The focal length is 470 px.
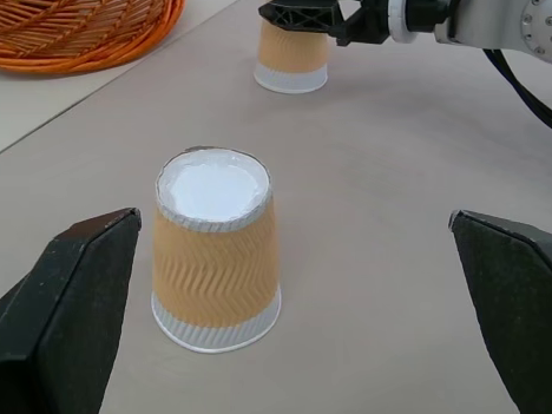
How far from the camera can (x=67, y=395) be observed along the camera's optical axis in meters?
0.065

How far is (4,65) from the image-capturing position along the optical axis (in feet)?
1.273

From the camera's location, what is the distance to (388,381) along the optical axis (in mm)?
222

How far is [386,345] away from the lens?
237mm

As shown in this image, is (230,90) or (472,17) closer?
(472,17)

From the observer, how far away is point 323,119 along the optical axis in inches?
15.08

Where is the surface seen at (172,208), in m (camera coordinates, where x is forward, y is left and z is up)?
(0.188, 0.042, 0.000)

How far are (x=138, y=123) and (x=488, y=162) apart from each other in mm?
272

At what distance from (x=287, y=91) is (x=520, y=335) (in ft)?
1.161

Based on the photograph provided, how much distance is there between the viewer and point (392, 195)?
31.9 cm

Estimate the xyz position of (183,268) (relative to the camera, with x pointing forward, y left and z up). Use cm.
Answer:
(19.3, 3.9, -2.6)

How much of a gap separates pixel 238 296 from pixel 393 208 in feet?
0.464

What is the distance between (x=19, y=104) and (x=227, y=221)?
28.5 centimetres

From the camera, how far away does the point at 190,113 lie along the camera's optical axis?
38.0 cm

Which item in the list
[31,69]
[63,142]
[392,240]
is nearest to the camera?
[392,240]

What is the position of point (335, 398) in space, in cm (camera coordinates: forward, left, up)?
(21.5, -2.7, -8.8)

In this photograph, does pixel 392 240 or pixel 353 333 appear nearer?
pixel 353 333

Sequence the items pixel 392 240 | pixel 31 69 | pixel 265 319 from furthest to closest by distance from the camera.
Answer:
pixel 31 69
pixel 392 240
pixel 265 319

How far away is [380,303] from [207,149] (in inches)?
4.97

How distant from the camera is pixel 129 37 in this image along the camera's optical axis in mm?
438

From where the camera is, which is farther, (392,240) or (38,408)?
(392,240)

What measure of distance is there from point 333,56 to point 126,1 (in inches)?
8.15

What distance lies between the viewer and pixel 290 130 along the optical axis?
370 mm
